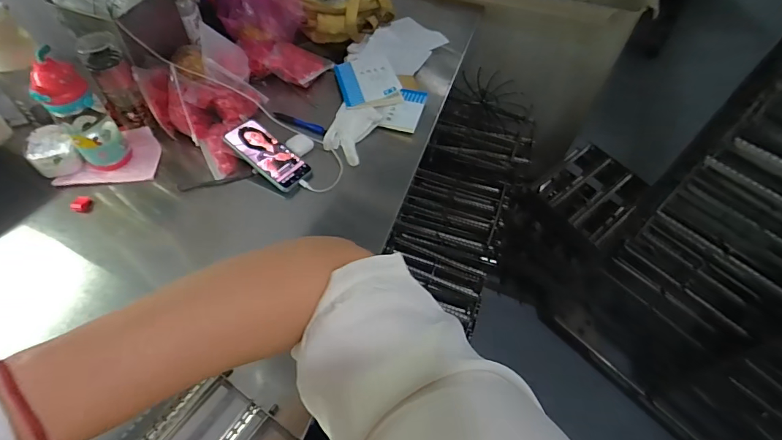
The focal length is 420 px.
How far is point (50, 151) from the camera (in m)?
0.75
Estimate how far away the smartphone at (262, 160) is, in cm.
77.2
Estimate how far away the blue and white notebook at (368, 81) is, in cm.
93.5
